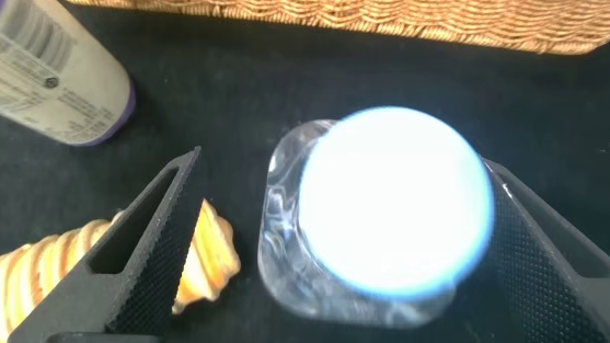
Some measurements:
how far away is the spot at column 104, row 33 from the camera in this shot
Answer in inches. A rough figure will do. about 10 in
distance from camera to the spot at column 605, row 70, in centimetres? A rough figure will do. about 24 cm
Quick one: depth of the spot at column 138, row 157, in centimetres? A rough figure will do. about 24 cm
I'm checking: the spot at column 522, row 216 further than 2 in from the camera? yes
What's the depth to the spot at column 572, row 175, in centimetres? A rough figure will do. about 22 cm
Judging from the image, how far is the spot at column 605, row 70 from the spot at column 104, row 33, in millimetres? about 348 mm
